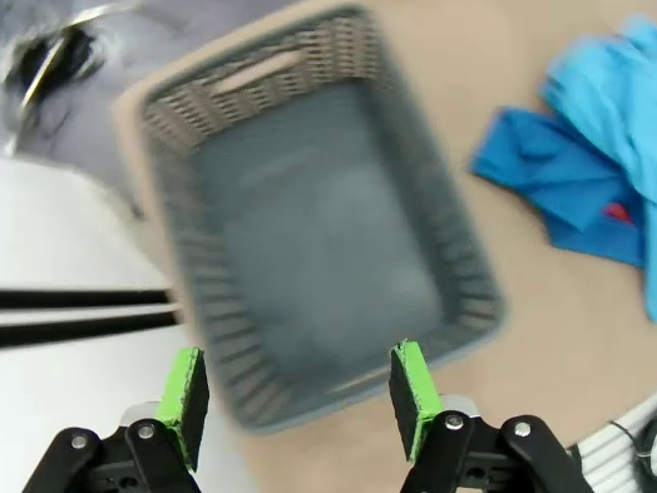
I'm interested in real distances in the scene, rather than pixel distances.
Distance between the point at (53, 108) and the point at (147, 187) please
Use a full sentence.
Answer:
The distance from the point at (53, 108) to the point at (147, 187) is 144.3 cm.
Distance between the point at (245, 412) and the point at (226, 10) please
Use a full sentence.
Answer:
The distance from the point at (245, 412) to the point at (226, 10) is 151.9 cm.
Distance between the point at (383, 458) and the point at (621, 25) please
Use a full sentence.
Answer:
The distance from the point at (383, 458) to the point at (621, 25) is 58.9 cm.
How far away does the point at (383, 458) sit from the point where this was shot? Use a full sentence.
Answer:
The point at (383, 458) lies at roughly 43.7 cm from the camera.
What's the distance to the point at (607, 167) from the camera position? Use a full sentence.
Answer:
The range from the camera to the point at (607, 167) is 38.8 cm.
